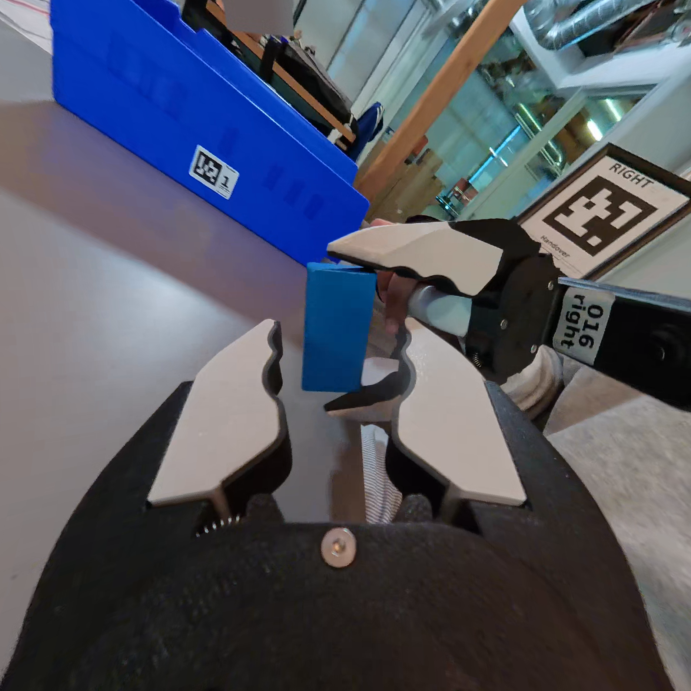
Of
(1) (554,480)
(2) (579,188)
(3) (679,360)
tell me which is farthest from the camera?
(2) (579,188)

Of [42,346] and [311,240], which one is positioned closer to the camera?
[42,346]

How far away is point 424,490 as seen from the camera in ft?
0.225

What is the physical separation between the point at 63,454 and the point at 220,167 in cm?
27.1

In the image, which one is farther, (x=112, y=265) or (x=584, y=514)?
(x=112, y=265)

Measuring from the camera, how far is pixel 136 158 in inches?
10.82

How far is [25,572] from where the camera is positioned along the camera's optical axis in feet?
0.296

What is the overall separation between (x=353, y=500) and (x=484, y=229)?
0.550 feet

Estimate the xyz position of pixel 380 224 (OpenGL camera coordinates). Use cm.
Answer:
(2.2, 7.7, -18.9)

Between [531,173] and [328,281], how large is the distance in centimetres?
508.5

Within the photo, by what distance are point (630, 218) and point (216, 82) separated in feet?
2.817

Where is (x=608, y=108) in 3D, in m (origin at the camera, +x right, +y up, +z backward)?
(2.643, 2.382, -3.000)

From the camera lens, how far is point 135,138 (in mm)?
268

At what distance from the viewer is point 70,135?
0.237m

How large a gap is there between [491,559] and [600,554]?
22mm

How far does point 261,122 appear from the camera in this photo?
0.841ft

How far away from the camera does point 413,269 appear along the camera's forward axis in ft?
0.430

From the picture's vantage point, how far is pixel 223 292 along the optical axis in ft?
0.761

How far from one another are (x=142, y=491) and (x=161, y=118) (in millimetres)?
323

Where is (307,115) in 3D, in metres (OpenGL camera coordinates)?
(-0.186, 1.120, -1.447)

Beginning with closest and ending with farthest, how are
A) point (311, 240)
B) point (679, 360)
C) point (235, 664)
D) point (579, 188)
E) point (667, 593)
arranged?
1. point (235, 664)
2. point (679, 360)
3. point (667, 593)
4. point (311, 240)
5. point (579, 188)

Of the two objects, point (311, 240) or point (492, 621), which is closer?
point (492, 621)

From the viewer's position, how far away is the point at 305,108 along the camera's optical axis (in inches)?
55.99
